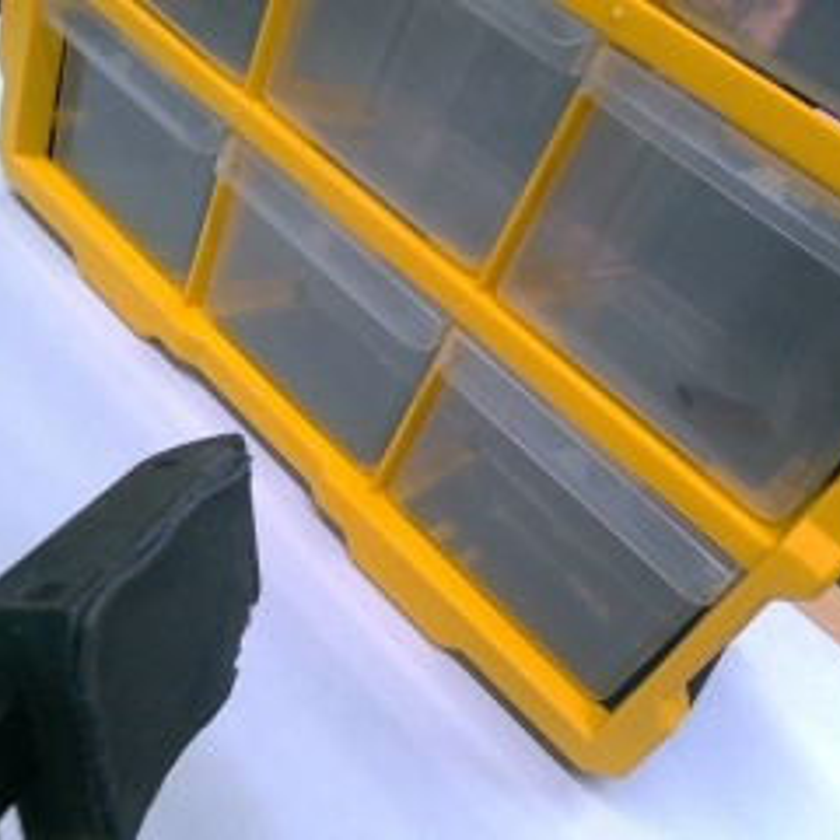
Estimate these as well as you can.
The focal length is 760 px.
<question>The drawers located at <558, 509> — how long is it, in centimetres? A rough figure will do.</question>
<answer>approximately 11 cm</answer>
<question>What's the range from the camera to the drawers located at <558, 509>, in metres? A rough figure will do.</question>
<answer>approximately 0.25 m</answer>
